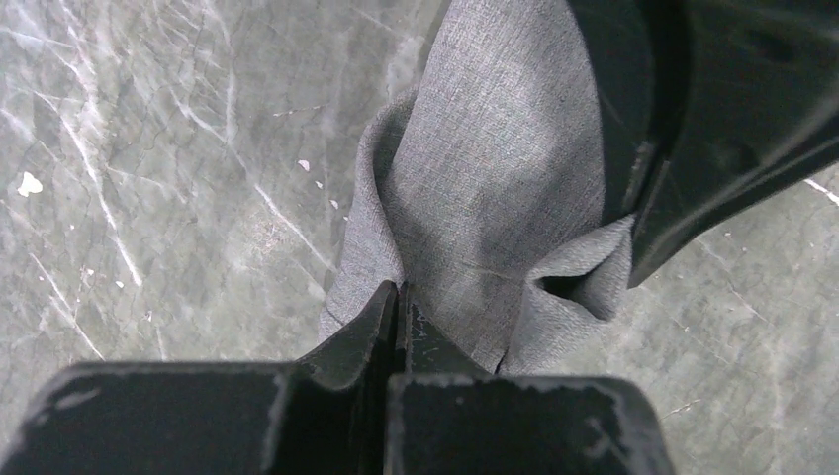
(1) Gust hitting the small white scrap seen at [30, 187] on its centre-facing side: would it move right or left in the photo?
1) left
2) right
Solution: 1) left
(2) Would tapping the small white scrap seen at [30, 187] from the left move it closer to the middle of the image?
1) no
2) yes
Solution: 2) yes
